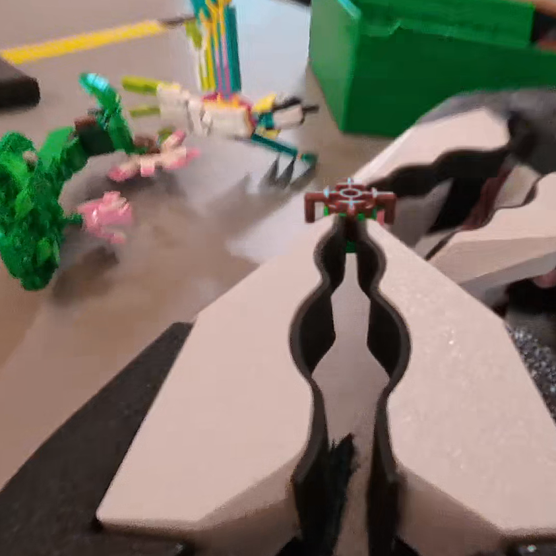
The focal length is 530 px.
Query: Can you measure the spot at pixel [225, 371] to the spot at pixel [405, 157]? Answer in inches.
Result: It's about 5.2 in.
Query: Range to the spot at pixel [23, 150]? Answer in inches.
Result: I'd estimate 11.2 in.
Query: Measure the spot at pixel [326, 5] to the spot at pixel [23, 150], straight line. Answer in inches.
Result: Roughly 13.9 in in a straight line.
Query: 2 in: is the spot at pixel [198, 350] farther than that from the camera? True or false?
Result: true
